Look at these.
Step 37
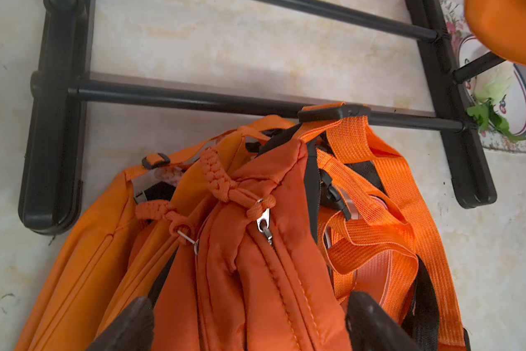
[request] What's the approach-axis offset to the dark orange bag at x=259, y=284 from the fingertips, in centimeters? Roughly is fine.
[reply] The approach-axis offset between the TCP and the dark orange bag at x=259, y=284 is 4 centimetres.
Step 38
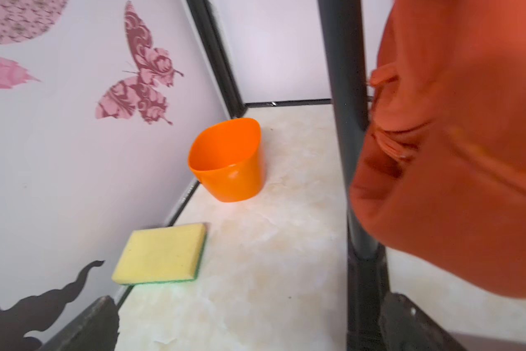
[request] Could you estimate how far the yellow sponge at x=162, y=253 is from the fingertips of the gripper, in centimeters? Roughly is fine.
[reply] Distance from the claw tips to the yellow sponge at x=162, y=253 is estimated at 29 centimetres.
